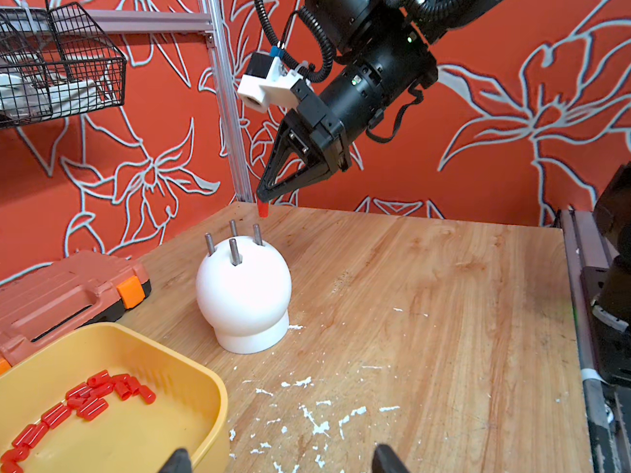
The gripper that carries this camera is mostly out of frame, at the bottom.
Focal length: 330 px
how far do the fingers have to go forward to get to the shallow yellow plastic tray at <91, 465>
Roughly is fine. 14 cm
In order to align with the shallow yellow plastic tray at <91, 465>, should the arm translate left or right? Left
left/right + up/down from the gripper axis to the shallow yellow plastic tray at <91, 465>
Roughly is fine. 17 cm left, 20 cm down
